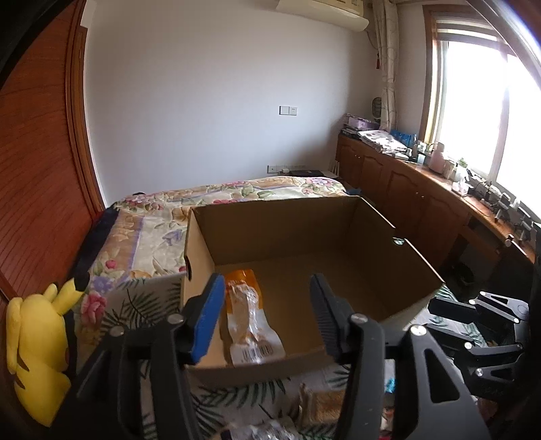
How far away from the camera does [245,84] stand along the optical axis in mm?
1526

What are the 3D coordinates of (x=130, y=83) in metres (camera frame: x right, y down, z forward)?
(-1.204, -1.232, 1.179)

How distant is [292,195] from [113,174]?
69.95 inches

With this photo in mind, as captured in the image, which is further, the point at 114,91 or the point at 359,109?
the point at 359,109

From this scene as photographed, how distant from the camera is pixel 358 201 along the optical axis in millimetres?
375

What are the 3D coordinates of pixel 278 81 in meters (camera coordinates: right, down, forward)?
(0.092, -1.308, 1.572)

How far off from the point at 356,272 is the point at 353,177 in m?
1.781

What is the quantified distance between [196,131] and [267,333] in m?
1.842

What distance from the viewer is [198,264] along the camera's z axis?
0.265 m

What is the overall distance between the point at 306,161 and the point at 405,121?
1.157m

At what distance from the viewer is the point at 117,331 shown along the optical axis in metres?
0.062

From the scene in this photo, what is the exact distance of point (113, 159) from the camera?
1.524 meters

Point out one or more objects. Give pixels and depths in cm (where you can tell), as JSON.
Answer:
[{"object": "bed", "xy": [148, 233], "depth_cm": 81.3}, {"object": "cardboard box", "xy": [338, 233], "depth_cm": 40.8}, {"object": "window", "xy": [490, 111]}, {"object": "snack packet", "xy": [248, 318], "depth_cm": 27.1}, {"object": "plush toy", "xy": [33, 348]}, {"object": "wardrobe", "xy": [33, 169]}]

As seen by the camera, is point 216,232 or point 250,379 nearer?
point 250,379

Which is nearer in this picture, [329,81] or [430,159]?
[430,159]

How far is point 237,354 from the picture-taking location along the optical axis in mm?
233

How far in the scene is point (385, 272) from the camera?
0.309 m

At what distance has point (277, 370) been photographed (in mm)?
159
